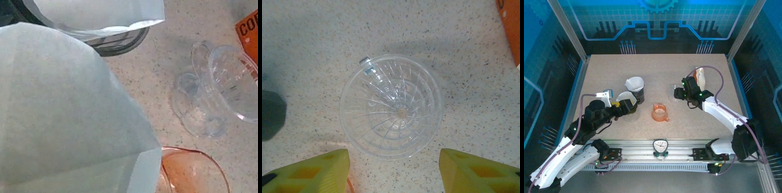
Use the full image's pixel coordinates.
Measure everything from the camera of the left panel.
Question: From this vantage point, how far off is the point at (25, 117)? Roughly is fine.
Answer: Roughly 19 cm.

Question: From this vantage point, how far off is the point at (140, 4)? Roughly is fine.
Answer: Roughly 25 cm.

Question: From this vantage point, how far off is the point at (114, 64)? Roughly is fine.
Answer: Roughly 46 cm.

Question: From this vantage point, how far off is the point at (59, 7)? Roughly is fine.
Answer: Roughly 27 cm.

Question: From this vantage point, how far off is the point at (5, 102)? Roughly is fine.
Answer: Roughly 19 cm.

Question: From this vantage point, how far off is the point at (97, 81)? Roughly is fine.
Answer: Roughly 18 cm.

